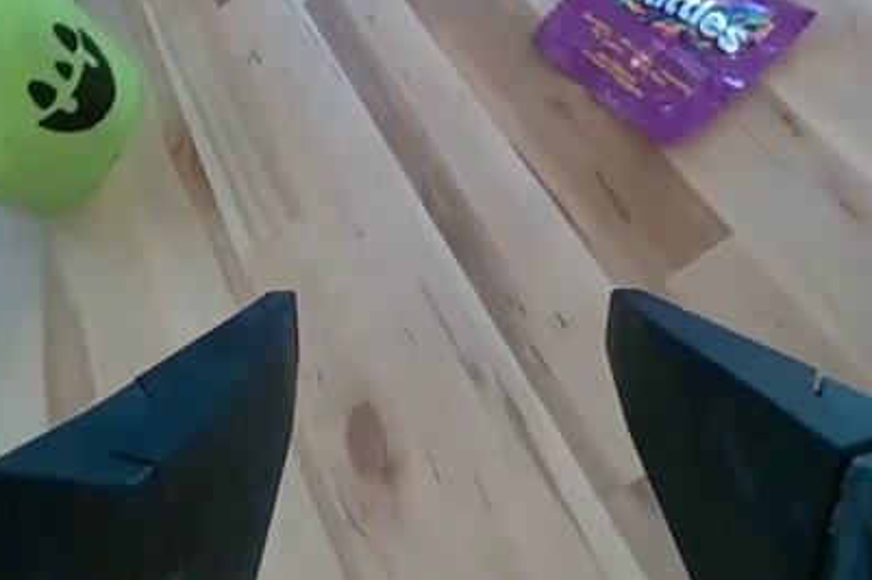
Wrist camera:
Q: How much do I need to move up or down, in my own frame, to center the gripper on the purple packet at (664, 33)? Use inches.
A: Move 0.8 in up.
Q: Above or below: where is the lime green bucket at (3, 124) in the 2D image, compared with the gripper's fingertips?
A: In the 2D image, the lime green bucket at (3, 124) is above the gripper's fingertips.
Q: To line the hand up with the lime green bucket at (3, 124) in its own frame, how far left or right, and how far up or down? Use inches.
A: It's 7.9 in to the left and 1.1 in down in the gripper's frame.
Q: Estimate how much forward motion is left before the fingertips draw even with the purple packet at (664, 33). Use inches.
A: 7.3 in forward.
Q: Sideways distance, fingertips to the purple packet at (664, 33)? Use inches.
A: 3.6 in to the right.
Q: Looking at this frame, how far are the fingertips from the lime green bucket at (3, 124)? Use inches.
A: 11.9 in away.
